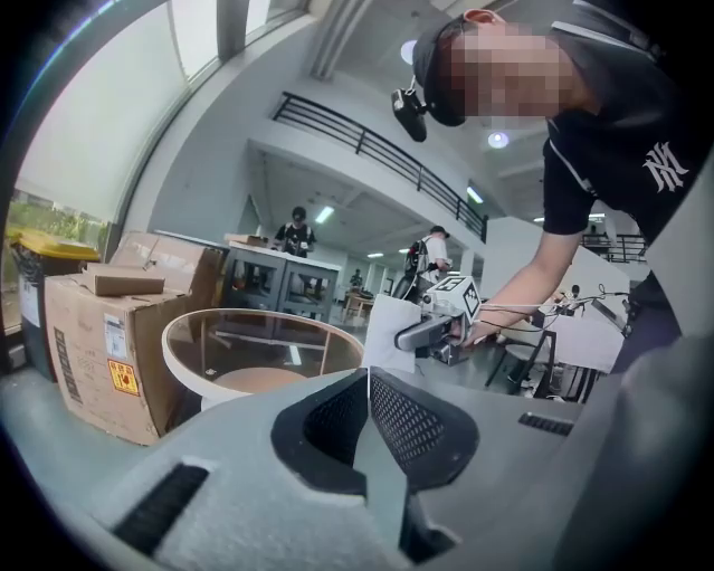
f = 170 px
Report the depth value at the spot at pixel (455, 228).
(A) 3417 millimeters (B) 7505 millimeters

A

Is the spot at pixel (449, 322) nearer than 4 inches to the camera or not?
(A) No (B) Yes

A

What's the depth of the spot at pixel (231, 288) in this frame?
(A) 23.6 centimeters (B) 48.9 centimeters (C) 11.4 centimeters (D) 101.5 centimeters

D

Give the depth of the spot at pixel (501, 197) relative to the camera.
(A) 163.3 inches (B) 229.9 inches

A

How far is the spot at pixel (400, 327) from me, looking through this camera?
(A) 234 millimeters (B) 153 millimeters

A

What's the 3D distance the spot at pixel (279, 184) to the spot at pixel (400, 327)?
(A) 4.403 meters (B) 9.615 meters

A

